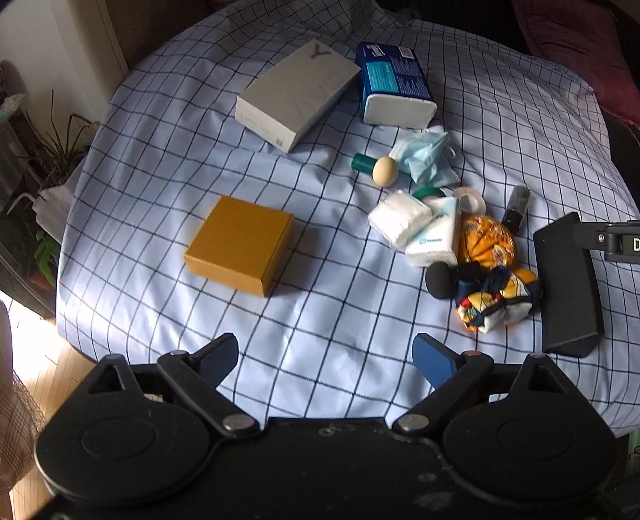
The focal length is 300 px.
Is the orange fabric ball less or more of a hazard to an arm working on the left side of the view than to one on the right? Less.
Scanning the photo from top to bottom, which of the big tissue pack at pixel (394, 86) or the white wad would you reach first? The big tissue pack.
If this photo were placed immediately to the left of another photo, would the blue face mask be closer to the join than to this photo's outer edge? Yes.
